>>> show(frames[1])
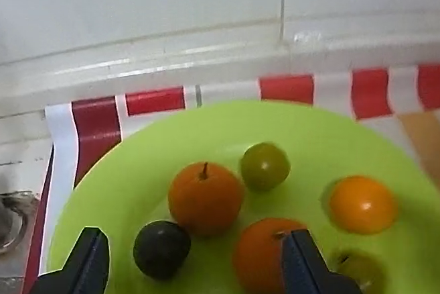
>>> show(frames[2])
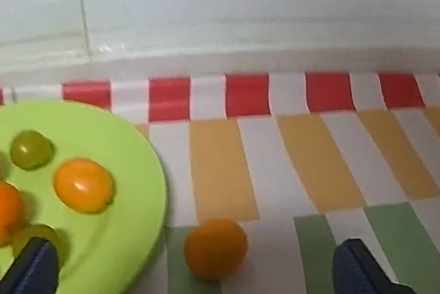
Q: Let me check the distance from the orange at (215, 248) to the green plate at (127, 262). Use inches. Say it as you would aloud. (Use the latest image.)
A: two inches
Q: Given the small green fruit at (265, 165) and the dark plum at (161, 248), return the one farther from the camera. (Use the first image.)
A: the small green fruit
